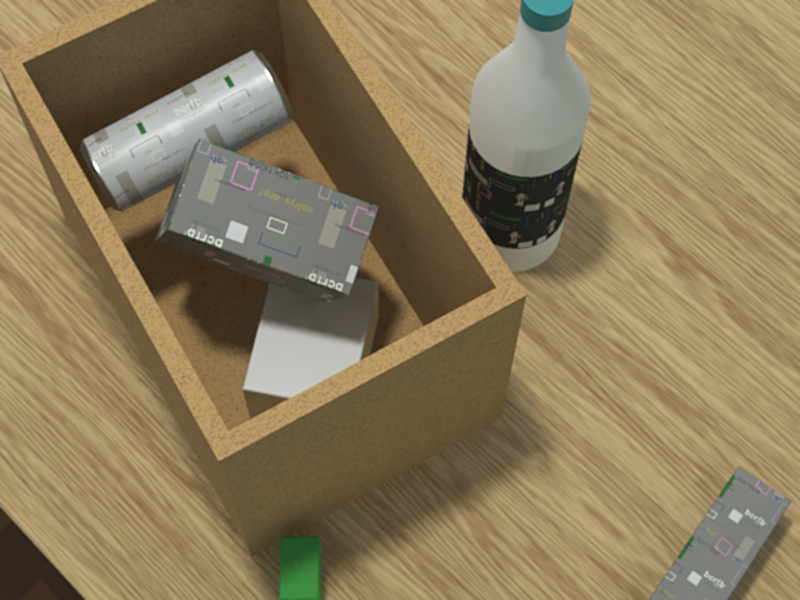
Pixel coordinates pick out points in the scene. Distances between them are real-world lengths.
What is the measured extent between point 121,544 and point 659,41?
0.566 meters

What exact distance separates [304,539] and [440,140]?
0.339 metres

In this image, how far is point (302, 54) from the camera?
41.33 inches

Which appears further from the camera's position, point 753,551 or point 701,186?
point 701,186

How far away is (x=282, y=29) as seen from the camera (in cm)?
106.8

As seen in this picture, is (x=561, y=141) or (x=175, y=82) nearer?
(x=561, y=141)

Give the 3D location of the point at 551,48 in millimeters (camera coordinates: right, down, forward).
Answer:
(89, -147, 901)

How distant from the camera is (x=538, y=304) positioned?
1.125 metres

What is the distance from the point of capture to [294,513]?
3.331ft

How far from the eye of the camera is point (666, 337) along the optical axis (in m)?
1.116

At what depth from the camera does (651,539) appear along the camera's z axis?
1.057 meters

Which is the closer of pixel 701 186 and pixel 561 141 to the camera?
pixel 561 141

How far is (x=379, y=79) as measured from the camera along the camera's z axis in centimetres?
94.5

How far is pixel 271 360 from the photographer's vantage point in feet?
3.405

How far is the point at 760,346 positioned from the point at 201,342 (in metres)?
0.404

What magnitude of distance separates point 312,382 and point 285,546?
11.0cm

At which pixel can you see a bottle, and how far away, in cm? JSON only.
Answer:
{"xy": [526, 136], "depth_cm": 95.8}

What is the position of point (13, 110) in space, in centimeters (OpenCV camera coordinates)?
(-29.8, -14.6, 118.7)

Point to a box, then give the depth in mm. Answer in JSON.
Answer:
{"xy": [267, 223], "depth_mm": 969}
